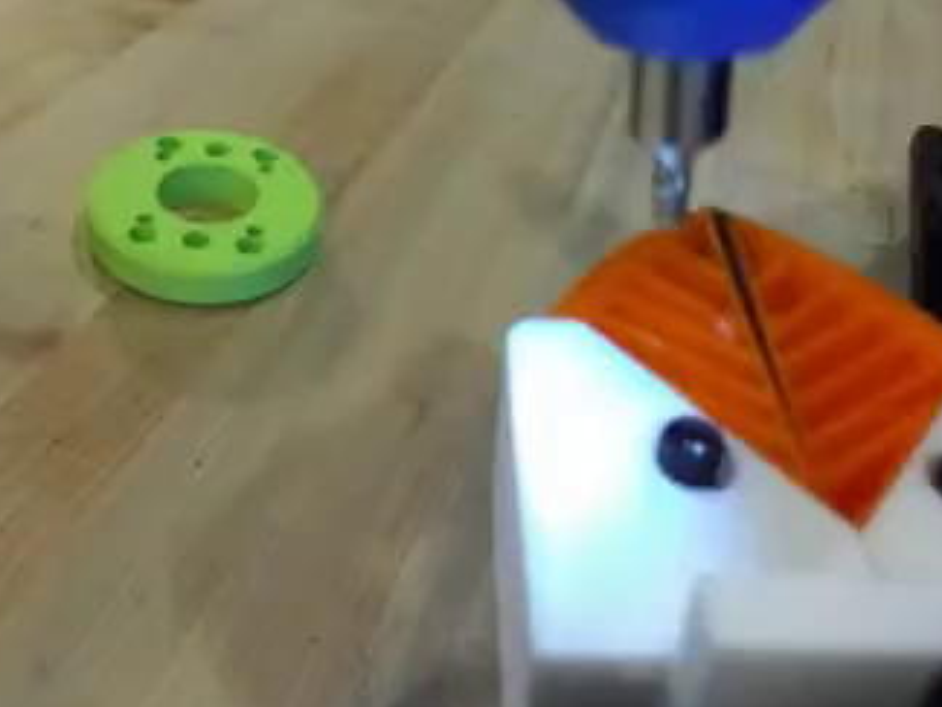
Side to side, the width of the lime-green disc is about 84 millimeters.
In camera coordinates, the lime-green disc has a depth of 424 millimeters.
